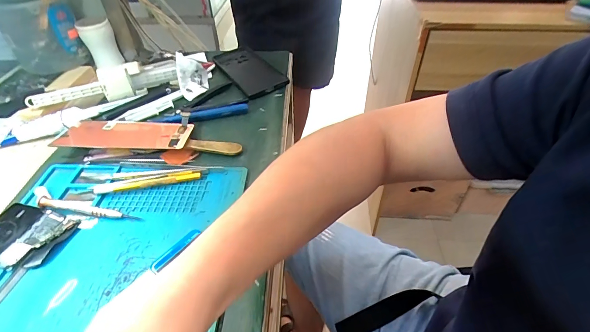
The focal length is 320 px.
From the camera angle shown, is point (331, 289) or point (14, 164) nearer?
point (14, 164)

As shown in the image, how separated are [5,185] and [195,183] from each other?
0.237 m

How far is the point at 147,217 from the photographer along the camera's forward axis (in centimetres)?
33.8

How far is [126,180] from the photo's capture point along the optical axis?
1.211ft

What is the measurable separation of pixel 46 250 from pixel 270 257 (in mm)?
243

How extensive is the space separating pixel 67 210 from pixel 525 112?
43.6 cm

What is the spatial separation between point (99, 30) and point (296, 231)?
1.822 feet

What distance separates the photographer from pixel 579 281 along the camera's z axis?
0.720 ft

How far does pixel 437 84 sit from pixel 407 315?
543 millimetres

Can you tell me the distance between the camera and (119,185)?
1.185 feet

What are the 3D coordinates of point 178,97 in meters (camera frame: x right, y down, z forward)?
(-0.187, -0.110, 0.505)

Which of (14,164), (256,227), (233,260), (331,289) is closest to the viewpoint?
(233,260)

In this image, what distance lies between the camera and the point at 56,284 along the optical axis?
28.2cm

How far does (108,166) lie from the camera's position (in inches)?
15.42

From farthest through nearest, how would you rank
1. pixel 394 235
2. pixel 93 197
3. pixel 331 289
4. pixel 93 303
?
pixel 394 235 > pixel 331 289 > pixel 93 197 > pixel 93 303

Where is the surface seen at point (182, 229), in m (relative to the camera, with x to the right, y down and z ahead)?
(-0.116, 0.065, 0.324)

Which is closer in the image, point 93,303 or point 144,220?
point 93,303

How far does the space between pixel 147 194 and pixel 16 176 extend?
0.616ft

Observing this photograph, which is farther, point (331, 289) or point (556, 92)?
point (331, 289)

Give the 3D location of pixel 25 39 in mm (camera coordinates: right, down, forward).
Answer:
(-440, -207, 515)

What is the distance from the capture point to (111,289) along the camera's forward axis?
11.04 inches

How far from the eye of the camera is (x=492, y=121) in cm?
24.3

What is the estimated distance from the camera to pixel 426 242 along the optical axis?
118.6 cm
